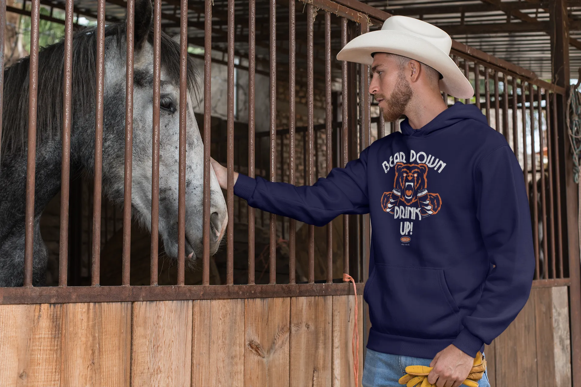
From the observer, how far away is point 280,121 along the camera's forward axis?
973 cm

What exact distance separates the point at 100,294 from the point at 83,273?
6.22 m

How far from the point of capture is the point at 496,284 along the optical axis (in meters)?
1.56

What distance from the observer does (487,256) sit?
1.71 m

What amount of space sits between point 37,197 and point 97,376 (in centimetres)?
84

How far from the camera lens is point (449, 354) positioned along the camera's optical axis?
5.08 ft

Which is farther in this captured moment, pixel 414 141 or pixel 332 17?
pixel 332 17

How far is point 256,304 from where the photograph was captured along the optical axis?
2072mm

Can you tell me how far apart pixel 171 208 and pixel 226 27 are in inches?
241

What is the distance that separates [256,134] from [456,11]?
2.73m

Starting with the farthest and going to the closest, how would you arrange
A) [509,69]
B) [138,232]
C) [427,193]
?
[138,232]
[509,69]
[427,193]

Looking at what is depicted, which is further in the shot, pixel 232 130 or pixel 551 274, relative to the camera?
pixel 551 274

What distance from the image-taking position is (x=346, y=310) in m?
2.45

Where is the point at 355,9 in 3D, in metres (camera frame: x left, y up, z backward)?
(-0.30, 0.85, -2.64)

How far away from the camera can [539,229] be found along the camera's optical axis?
20.7 ft

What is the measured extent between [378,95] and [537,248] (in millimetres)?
2108

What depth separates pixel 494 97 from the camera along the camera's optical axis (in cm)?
331

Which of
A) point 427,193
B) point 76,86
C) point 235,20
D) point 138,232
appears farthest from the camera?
point 235,20

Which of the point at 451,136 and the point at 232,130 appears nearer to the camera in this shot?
the point at 451,136

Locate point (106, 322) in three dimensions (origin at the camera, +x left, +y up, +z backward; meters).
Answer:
(0.53, -0.37, -1.65)

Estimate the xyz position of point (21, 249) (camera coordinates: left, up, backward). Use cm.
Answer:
(105, -22, -223)

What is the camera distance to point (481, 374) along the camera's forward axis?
1.60m

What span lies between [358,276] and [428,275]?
0.90m
